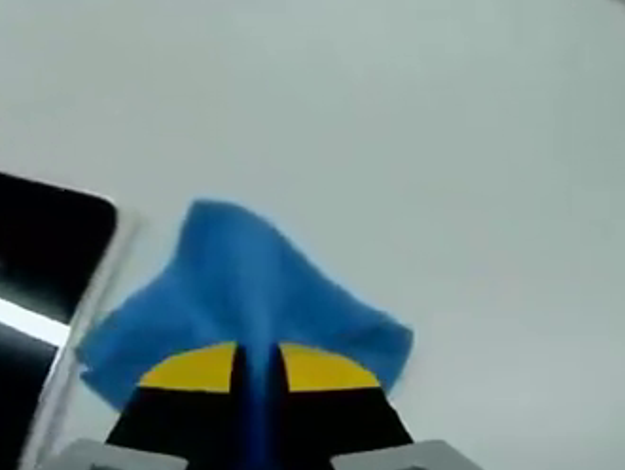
Nearer to camera: the spot at pixel [542, 188], or the spot at pixel [169, 287]?

spot at pixel [169, 287]

I'd like the distance from the camera to the spot at pixel [14, 306]. (Unit: centimeters) A rough figure will do. Just the number.

13

At what distance from the camera does the spot at pixel [239, 228] appear? (Unit: centimeters) A rough figure will do. Just the number.

14

Compute the norm of the vector from the spot at pixel [169, 287] to the spot at pixel [542, 188]. (Unit: centimeters) A rough figure will do. Just the number.

20

The spot at pixel [196, 141] is how far from the camera? (Unit: centimeters) A rough figure will do. Just the number.

19

Depth reading at the spot at pixel [440, 294]? (Unit: centimeters) A rough figure will do. Just the number.

16

How far back from the lens is the spot at pixel [148, 213]? (Unit: centimeters) A rough figure will do. Just the number.

17

Quick check: how far is the spot at pixel [196, 141] from the spot at pixel [14, 306]? (Unit: centimeters) A rough figure will do. Just the number.

12

